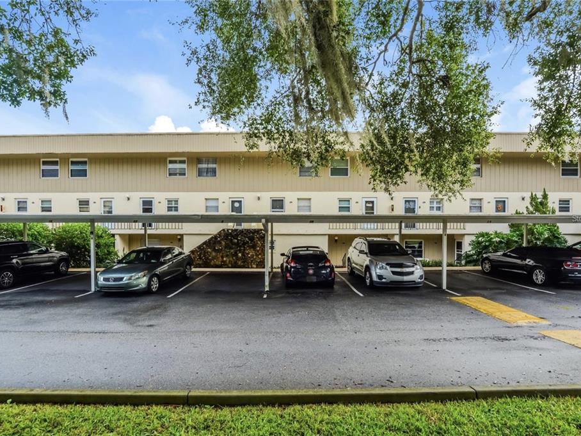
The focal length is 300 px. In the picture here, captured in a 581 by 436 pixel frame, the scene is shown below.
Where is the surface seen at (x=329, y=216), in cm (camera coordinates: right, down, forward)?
(135, -5, 1035)

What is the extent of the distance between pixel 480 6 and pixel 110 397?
10.0m

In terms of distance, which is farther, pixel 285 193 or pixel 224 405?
pixel 285 193

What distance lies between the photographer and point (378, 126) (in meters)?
8.40

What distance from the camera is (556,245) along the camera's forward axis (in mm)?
15464

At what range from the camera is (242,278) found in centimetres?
1222

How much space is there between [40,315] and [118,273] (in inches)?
88.7

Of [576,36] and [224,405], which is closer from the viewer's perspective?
[224,405]

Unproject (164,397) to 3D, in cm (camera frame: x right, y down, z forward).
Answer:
(-150, 213, 347)

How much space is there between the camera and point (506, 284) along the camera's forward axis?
11.1m

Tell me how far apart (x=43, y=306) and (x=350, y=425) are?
8704 mm

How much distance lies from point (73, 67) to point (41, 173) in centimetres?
1737

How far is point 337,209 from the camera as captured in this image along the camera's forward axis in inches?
711

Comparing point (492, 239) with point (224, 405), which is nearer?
point (224, 405)

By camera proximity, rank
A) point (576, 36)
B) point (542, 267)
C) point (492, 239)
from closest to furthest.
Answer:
point (576, 36) → point (542, 267) → point (492, 239)

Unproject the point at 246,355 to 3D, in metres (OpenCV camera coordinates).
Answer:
(-0.74, 2.26, 4.88)

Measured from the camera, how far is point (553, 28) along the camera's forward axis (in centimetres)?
664

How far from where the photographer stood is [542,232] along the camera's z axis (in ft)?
50.9

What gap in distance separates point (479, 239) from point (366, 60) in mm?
12829

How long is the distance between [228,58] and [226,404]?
7358 mm

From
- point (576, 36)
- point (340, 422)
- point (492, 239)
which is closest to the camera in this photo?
point (340, 422)

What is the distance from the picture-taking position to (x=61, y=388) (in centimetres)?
369

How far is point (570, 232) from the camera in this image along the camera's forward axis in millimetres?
18099
